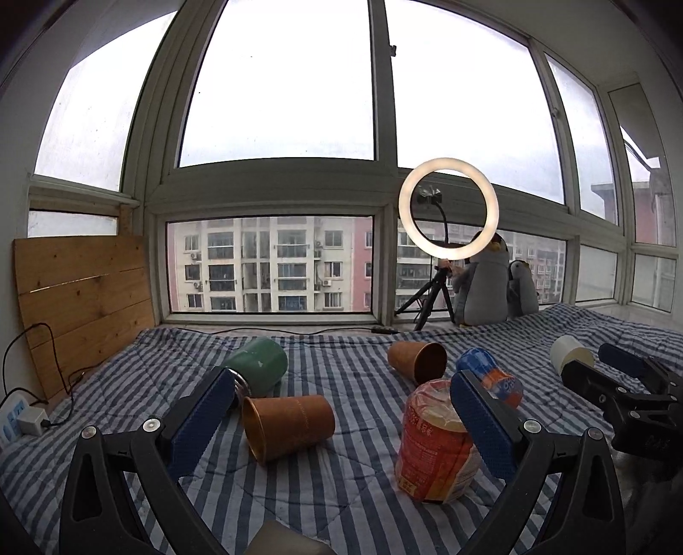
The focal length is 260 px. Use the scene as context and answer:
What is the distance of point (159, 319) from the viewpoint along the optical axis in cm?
65.4

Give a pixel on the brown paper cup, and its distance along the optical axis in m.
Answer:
(290, 427), 0.220 m

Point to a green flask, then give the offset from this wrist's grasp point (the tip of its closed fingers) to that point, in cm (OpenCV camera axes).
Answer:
[261, 367], offset (-10.9, 6.8, 19.9)

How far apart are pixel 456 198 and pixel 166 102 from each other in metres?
0.94

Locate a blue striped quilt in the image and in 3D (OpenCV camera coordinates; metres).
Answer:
(342, 491), at (-0.001, 0.181, 0.187)

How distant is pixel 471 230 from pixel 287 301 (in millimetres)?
588

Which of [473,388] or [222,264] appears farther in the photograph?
[222,264]

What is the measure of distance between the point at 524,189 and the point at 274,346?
39.81 inches

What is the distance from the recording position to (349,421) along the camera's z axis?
0.30m

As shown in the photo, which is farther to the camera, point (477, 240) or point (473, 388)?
point (477, 240)

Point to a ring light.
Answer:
[448,209]

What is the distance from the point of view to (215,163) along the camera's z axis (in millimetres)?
596

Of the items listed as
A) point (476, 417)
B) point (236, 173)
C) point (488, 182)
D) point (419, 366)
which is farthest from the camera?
point (236, 173)

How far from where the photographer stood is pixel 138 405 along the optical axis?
0.854ft

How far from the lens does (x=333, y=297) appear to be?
2.509ft

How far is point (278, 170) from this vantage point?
623 mm

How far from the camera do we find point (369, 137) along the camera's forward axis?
2.157 ft

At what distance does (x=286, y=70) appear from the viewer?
58.3cm

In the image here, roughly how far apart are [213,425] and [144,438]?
3.3cm

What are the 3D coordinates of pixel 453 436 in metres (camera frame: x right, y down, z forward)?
(0.076, 0.099, 0.148)

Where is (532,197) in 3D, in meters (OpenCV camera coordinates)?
(0.701, -0.345, 0.740)
